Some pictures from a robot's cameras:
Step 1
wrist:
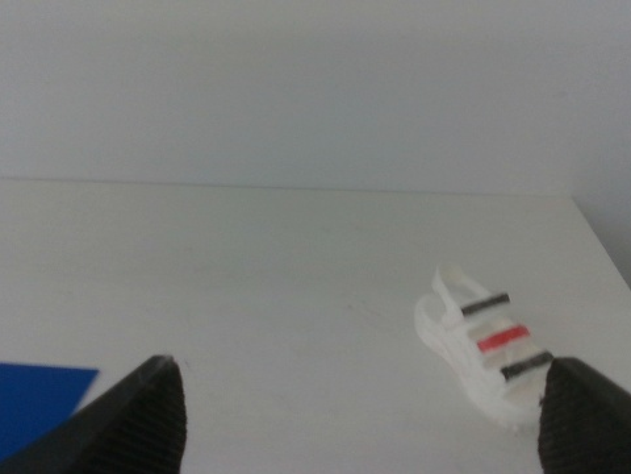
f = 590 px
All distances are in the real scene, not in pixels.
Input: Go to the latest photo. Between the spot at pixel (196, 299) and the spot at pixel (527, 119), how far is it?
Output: 38 centimeters
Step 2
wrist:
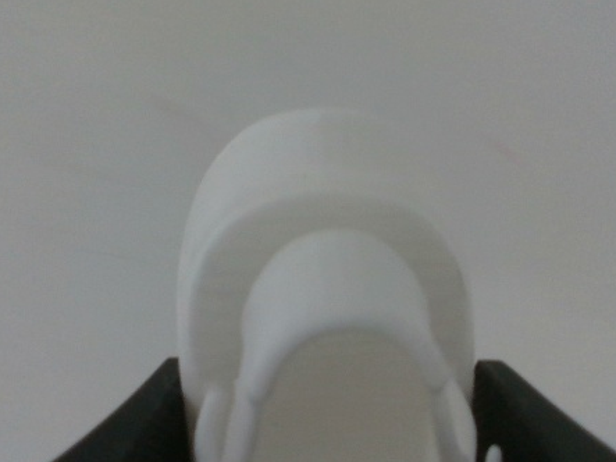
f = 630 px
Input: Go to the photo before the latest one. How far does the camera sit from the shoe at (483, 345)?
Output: 37 centimeters
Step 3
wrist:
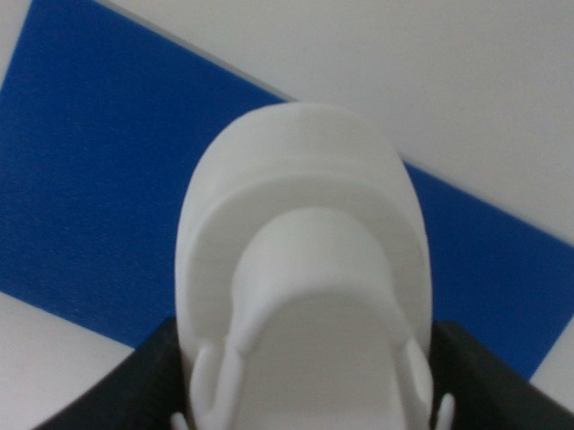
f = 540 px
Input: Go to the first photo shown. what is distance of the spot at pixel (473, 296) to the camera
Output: 43 centimeters
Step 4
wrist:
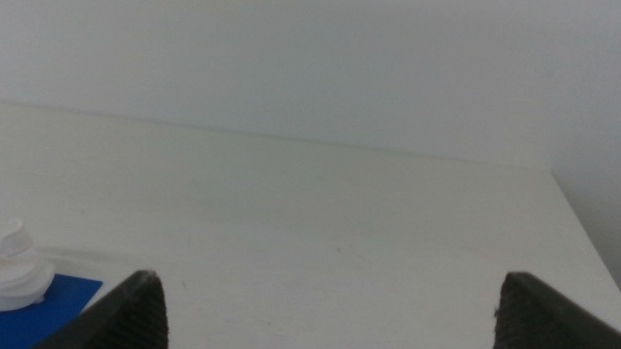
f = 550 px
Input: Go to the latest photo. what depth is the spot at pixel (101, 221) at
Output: 46 centimeters
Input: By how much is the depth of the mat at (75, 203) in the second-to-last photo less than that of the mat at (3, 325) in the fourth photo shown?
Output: 17 centimeters
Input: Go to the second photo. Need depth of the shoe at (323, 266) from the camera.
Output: 18 centimeters
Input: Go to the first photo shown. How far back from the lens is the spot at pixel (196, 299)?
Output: 47 centimeters
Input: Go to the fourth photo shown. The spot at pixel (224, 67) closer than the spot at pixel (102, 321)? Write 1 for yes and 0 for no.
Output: 0
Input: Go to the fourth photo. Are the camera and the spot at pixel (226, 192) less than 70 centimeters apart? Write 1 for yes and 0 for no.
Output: 1
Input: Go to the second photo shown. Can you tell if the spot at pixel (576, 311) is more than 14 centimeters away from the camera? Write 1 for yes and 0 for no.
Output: 1
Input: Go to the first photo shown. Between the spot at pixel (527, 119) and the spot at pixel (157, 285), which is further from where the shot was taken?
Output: The spot at pixel (527, 119)
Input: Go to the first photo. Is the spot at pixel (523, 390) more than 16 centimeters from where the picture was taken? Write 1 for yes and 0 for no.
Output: 1
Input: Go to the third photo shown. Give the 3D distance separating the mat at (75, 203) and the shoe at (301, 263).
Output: 11 centimeters
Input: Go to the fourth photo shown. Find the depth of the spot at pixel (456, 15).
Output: 58 centimeters
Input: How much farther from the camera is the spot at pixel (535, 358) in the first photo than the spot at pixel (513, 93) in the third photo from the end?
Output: 12 centimeters
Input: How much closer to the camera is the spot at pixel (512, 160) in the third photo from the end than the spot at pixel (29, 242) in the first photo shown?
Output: 28 centimeters
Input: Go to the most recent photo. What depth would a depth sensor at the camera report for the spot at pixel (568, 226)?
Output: 54 centimeters
